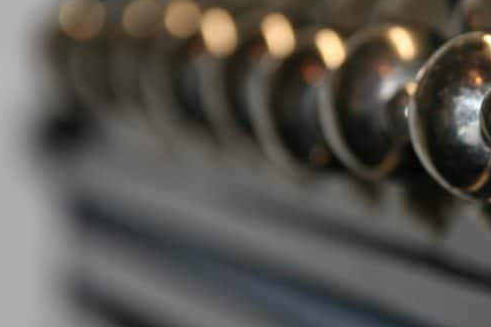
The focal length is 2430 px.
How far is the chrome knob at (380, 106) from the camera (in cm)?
46.2
